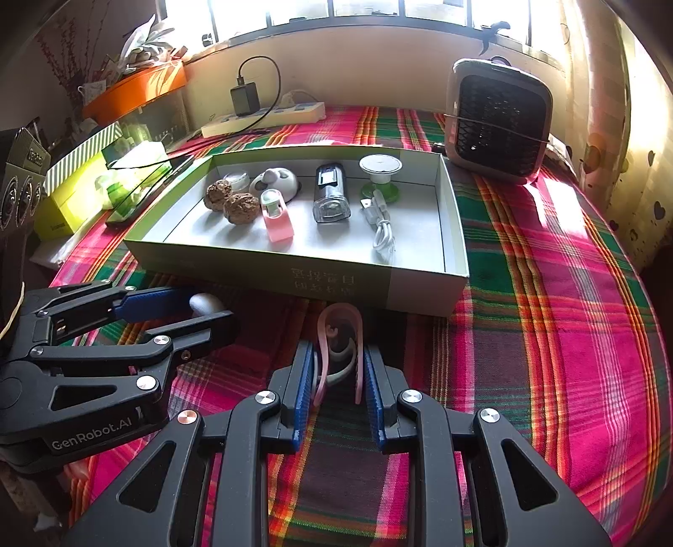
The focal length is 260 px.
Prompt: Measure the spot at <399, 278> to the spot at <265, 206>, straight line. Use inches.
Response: 4.6

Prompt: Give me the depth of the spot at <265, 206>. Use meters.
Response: 0.182

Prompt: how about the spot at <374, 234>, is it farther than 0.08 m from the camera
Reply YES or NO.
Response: YES

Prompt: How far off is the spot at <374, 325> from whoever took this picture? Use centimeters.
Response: 13.9

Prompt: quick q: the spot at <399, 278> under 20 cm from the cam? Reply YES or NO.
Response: YES

